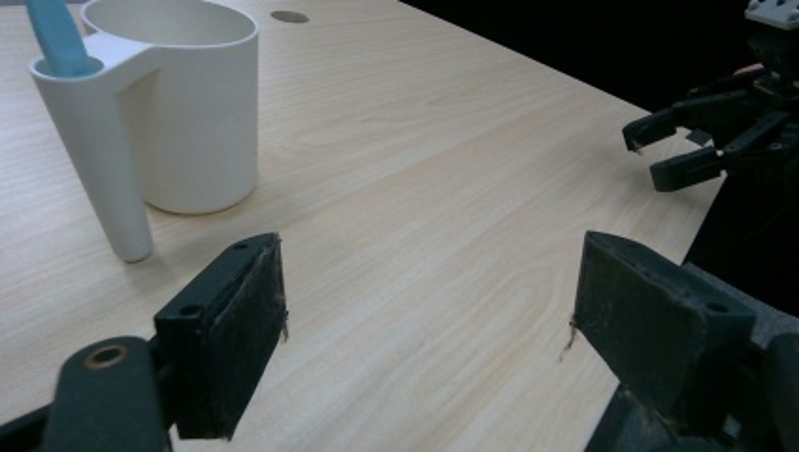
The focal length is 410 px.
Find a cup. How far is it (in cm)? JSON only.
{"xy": [195, 104], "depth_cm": 18.7}
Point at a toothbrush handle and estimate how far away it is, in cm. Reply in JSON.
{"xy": [59, 36], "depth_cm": 12.7}
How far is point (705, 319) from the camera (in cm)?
6.2
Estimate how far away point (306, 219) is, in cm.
24.8
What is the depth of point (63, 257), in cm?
19.5
